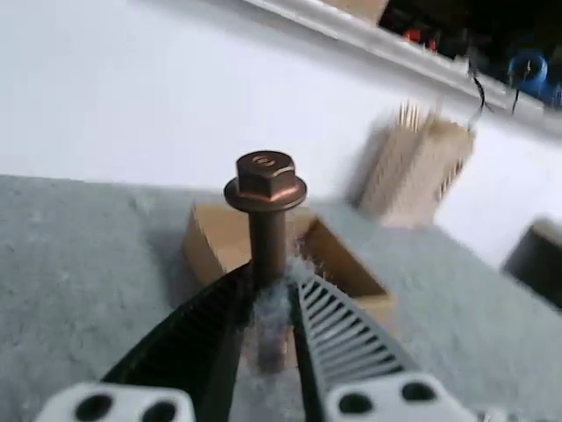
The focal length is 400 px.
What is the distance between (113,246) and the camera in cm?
37.0

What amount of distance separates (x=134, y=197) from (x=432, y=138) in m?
0.45

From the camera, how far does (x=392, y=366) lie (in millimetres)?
83

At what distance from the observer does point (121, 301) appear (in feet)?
1.03

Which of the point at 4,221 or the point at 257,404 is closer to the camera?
the point at 257,404

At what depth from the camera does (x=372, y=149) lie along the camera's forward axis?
0.67 metres

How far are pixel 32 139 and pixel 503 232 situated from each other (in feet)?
3.55

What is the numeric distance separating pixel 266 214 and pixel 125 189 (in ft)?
1.34

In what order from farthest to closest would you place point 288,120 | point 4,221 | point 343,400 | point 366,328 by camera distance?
point 288,120
point 4,221
point 366,328
point 343,400

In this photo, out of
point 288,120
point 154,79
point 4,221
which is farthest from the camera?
point 288,120

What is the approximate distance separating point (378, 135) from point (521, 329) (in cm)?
34.4

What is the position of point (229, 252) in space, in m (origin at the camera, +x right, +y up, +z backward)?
(-0.055, -0.046, -0.425)

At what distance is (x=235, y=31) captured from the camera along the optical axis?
1.473 feet

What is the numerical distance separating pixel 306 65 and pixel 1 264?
0.40m

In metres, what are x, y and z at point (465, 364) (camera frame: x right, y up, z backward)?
(0.184, -0.153, -0.395)

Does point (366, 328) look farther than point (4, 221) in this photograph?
No

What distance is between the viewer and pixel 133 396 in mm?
73

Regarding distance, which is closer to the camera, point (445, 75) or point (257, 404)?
point (257, 404)

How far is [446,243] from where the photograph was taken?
67.5 centimetres

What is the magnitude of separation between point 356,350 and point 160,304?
267 millimetres

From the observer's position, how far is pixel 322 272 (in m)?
0.44

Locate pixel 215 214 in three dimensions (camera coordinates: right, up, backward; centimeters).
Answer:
(-6.6, -0.5, -39.9)

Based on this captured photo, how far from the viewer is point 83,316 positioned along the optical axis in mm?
289
